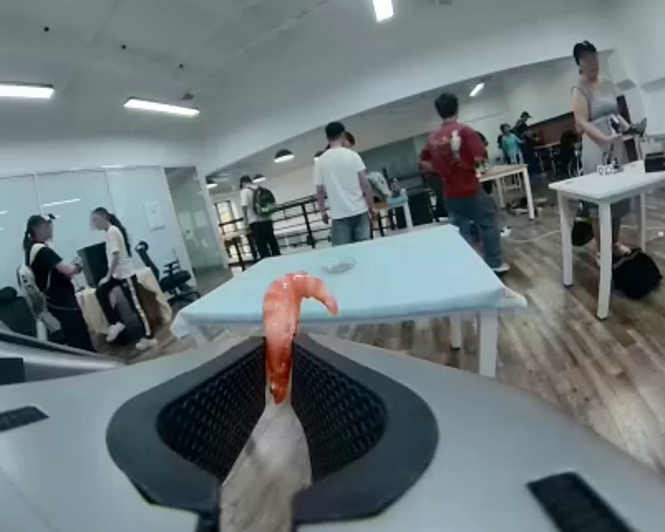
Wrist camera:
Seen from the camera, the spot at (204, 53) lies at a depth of 250 centimeters.
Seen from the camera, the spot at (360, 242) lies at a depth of 145 centimeters.
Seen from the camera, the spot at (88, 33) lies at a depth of 118 centimeters.
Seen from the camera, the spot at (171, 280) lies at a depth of 306 centimeters.
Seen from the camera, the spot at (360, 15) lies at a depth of 269 centimeters.
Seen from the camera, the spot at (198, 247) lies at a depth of 459 centimeters.
